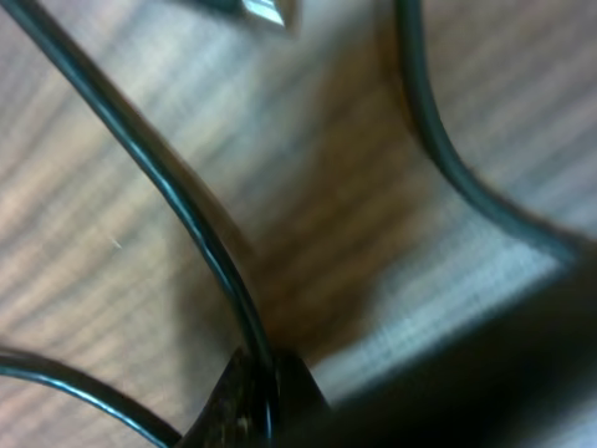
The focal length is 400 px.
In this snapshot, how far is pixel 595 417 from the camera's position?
9.1 cm

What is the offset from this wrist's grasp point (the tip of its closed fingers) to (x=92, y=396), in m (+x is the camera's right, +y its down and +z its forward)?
(-0.050, 0.012, 0.009)

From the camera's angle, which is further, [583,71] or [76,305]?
[76,305]

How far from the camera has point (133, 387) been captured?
0.107 m

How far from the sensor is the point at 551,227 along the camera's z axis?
78 millimetres

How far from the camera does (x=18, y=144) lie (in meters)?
0.085

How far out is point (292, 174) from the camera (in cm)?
8.1

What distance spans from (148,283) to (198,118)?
0.041 meters

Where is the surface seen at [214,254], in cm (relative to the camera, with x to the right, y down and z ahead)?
(-1.7, 0.6, 8.3)

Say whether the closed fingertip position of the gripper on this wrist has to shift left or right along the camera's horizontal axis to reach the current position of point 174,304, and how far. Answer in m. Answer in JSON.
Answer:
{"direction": "left", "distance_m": 0.024}

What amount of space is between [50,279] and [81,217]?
2.1 centimetres

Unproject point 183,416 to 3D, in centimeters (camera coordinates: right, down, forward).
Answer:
(-3.1, 5.3, 10.9)

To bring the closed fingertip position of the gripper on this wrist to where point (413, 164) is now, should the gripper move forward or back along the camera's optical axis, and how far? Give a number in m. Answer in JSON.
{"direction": "back", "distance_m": 0.018}

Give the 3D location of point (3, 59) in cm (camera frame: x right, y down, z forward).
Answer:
(-6.1, -3.4, 7.9)

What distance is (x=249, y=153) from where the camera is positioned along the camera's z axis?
80mm

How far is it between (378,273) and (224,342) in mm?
41

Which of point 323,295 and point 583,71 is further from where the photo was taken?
point 323,295

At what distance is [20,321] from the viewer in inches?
4.08

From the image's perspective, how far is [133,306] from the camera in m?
0.097

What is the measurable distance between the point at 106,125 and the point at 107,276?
0.038 metres

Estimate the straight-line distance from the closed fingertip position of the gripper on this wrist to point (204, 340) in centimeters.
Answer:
1.9

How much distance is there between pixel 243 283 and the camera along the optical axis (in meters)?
0.087

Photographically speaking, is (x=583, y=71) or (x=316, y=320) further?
(x=316, y=320)

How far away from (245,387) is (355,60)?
0.204 ft
